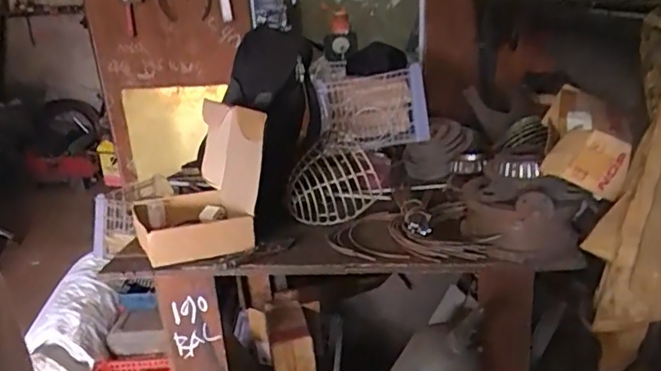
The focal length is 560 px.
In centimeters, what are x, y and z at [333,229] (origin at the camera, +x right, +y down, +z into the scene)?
(0.8, 9.6, 121.8)

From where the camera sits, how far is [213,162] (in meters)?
1.292

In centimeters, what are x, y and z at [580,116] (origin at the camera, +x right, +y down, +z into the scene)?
(45.2, -12.4, 100.6)

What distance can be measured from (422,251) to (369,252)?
10.3cm

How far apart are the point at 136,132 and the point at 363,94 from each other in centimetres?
128.3

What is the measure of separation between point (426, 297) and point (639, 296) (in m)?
0.834

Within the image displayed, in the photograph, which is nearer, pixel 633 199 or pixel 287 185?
pixel 633 199

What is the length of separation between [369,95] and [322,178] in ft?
0.836

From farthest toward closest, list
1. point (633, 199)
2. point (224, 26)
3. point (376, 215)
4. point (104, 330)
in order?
point (224, 26), point (104, 330), point (376, 215), point (633, 199)

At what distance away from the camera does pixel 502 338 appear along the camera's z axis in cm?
118.7

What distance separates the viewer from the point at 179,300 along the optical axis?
111.1 cm

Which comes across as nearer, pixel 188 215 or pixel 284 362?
pixel 188 215

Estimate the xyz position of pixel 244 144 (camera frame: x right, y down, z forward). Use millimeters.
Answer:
(-164, -78, 1062)

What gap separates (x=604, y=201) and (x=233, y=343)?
105.7 centimetres

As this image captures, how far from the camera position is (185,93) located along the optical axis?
203.3 cm

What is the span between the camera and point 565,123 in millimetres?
982

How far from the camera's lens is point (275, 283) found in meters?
1.989

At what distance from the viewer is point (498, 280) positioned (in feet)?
3.584

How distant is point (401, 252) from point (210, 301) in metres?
0.389

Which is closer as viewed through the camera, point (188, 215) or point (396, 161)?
point (188, 215)

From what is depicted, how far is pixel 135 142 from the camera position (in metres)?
2.315

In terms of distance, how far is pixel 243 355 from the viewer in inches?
62.63

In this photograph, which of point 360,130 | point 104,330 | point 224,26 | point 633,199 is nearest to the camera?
point 633,199
